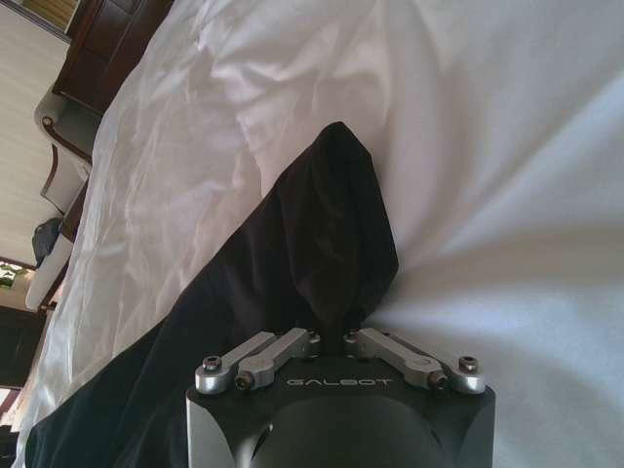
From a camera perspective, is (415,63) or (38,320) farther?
(38,320)

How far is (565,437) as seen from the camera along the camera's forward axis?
0.133 metres

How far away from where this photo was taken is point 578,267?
0.138 meters

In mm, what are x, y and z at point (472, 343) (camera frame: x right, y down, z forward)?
(71, 46, 164)

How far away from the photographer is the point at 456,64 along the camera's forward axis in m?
0.201

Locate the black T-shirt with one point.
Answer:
(292, 253)

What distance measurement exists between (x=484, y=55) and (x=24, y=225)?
4533mm

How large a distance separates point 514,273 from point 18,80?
385.3 cm

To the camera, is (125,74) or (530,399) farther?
(125,74)

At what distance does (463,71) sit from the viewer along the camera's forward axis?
0.197 metres

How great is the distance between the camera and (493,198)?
16.8 centimetres

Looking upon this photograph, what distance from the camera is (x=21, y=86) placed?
117.25 inches

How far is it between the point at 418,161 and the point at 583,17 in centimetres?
8.9

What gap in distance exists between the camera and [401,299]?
0.196 meters

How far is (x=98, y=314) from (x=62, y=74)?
278.0 centimetres

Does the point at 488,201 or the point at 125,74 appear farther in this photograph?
the point at 125,74

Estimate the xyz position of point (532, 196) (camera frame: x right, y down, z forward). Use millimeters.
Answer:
(92, -17, 156)

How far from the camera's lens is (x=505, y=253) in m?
0.160
